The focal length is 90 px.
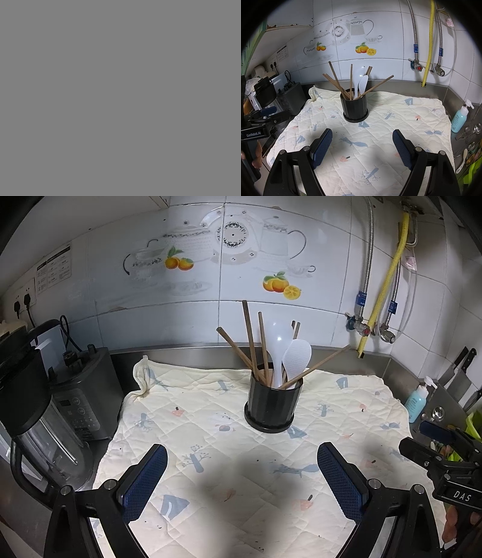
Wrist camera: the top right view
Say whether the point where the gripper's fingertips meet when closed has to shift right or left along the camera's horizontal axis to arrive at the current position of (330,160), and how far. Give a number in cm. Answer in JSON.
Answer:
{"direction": "left", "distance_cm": 10.3}

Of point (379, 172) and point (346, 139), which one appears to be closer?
point (379, 172)

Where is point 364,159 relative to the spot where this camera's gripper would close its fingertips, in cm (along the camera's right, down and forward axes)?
(0.7, 13.4, 11.8)

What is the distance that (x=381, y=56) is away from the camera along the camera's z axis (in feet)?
1.276

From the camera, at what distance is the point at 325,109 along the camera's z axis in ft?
1.549

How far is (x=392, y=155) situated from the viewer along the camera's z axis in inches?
9.68

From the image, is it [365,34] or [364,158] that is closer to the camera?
[364,158]

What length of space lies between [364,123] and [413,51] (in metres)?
0.391

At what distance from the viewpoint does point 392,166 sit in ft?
0.705

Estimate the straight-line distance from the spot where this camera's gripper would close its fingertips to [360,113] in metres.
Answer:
0.240

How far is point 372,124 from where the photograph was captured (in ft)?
1.198

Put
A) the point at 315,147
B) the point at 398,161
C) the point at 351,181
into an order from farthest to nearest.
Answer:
the point at 398,161 → the point at 351,181 → the point at 315,147

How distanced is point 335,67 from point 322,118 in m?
0.280

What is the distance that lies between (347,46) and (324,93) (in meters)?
0.304

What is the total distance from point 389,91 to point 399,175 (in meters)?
0.382

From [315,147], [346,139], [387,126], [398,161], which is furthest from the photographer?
[387,126]

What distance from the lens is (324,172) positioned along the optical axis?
212 mm

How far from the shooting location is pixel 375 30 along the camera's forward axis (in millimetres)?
316

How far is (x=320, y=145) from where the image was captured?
80 mm

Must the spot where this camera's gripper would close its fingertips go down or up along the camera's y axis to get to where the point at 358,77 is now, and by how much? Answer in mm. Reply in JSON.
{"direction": "up", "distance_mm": 145}

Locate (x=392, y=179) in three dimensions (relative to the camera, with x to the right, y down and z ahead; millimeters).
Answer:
(85, 207, 182)

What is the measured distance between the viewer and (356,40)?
1.189 feet

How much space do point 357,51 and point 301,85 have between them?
40.0 centimetres

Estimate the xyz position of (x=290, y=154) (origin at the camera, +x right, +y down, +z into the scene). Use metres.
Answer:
(-0.070, 0.049, 0.060)

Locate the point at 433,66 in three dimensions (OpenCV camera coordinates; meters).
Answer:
(0.353, -0.184, 0.322)

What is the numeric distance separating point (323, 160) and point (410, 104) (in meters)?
0.449
